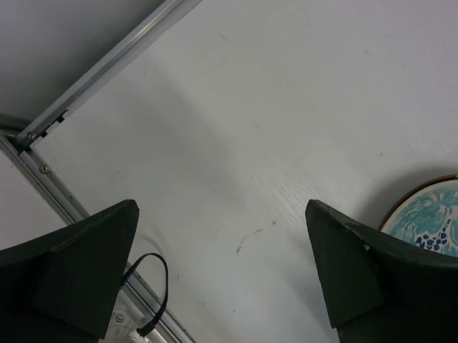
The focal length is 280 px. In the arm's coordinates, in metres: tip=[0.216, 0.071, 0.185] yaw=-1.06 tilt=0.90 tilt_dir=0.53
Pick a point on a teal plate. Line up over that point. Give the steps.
Teal plate: pixel (422, 219)
Going straight down, the gripper lands at: (229, 191)
Error right in the picture ≈ 0.214 m
Error up in the picture ≈ -0.031 m
Picture right, in the arm's axes = (cos(yaw), sin(yaw)) = (cos(-1.06), sin(-1.06)) = (0.489, -0.872)
Picture up, in the arm's axes = (-sin(yaw), cos(yaw)) = (0.872, 0.489)
Move = error right × picture right + error up × picture up = 0.214 × (0.489, -0.872) + (-0.031) × (0.872, 0.489) = (0.078, -0.202) m
Target = tip + move = (0.216, 0.071) + (0.078, -0.202) = (0.294, -0.131) m
Distance to move = √(0.078² + (-0.202)²) = 0.217 m
Already lined up (within 0.02 m)? 0.217 ≥ 0.02, so no
